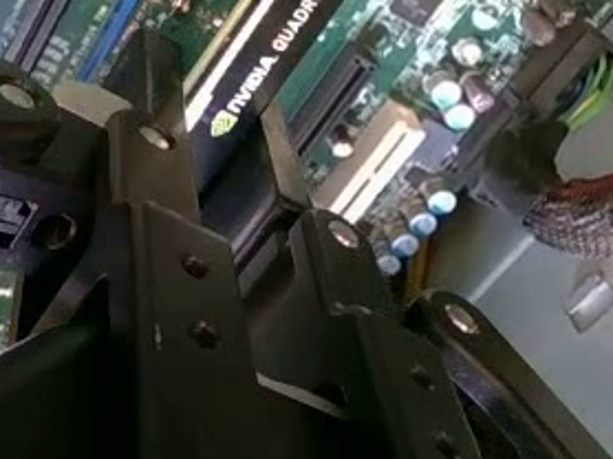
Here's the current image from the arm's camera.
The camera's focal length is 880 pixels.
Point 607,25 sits 24 cm from the camera.
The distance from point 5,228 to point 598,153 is 16 cm.
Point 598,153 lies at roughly 22 cm from the camera.
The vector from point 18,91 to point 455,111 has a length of 17 cm.
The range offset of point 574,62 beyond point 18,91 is 13 cm.
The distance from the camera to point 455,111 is 25 cm.
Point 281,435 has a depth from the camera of 9 cm.
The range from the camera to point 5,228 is 10 cm.
